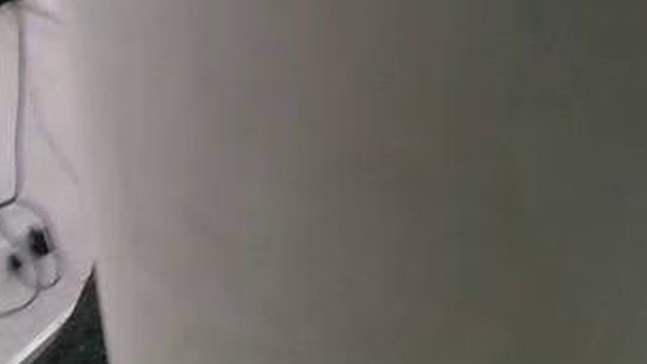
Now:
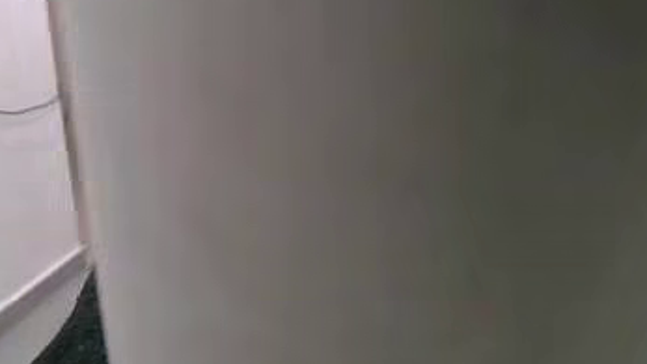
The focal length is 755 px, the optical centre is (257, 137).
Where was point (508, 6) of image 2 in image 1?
out of view
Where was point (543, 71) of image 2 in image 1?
out of view
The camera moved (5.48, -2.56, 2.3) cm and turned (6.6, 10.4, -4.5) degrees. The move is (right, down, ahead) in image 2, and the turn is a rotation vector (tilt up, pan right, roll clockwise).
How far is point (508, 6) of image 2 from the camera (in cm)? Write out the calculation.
Match in image 1: out of view, so can't triangulate
Depth ≈ 4.2 cm
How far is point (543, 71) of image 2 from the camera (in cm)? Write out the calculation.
Match in image 1: out of view, so can't triangulate
Depth ≈ 4.3 cm
